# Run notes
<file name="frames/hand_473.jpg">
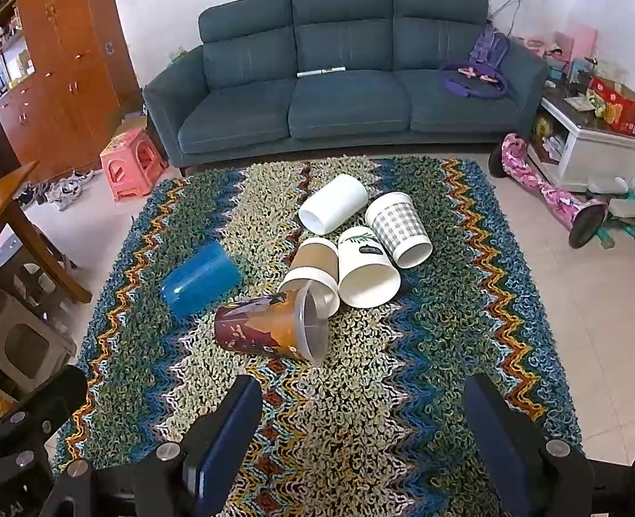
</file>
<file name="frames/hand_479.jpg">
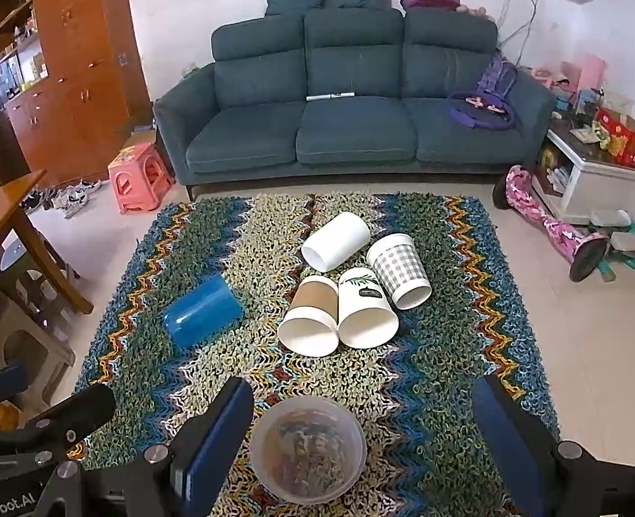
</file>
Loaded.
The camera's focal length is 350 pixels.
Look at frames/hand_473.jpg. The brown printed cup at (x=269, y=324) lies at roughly 33.5 centimetres from the camera.
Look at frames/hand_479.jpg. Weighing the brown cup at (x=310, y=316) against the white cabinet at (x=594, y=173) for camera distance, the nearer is the brown cup.
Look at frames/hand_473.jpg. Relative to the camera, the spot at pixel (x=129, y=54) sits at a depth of 190.9 centimetres.
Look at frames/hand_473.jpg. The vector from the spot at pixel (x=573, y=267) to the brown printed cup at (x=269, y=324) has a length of 136.8 centimetres.
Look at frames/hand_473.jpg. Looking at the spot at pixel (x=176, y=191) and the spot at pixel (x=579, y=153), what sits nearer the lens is the spot at pixel (x=176, y=191).
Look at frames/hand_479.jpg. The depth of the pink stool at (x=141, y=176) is 176.6 centimetres.
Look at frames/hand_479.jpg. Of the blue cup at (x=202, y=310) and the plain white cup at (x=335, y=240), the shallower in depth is the blue cup.
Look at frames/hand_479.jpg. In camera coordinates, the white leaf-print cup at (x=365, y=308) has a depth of 37.1 centimetres.
